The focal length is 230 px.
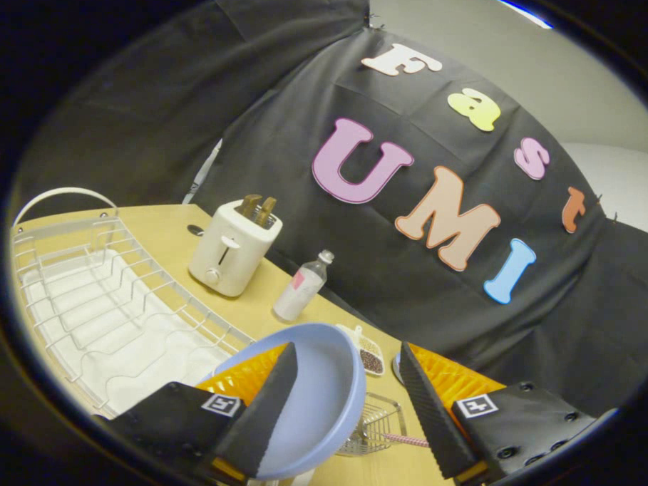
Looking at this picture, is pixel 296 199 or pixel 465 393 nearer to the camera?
pixel 465 393

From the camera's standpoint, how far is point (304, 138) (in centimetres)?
77.9

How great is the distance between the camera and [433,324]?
0.758 metres

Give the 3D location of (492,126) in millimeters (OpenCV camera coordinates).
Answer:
(669, -582, 658)

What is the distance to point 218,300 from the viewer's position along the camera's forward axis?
43.3 centimetres

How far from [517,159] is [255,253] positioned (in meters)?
1.029

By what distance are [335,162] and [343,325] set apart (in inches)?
23.93

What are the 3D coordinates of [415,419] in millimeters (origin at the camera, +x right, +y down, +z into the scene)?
(174, 426, 322)

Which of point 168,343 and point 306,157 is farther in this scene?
point 306,157

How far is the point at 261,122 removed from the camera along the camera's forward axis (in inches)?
30.67

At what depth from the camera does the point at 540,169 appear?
0.635 metres

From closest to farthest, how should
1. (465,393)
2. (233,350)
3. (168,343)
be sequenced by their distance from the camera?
(465,393) → (168,343) → (233,350)

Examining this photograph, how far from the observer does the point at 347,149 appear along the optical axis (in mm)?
764

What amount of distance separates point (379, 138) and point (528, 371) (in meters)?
1.273

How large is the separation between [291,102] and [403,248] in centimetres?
77.8

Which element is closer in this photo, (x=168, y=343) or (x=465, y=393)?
(x=465, y=393)

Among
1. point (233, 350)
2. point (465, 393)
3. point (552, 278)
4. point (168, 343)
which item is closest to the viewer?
point (465, 393)

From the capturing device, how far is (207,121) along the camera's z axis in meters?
0.650

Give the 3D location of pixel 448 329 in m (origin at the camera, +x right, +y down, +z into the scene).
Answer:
(0.468, 0.382, 0.746)

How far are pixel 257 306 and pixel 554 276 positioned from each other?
1180 millimetres

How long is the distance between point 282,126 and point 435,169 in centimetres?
59.2

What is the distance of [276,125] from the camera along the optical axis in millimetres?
775

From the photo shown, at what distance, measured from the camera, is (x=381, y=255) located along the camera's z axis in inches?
30.61
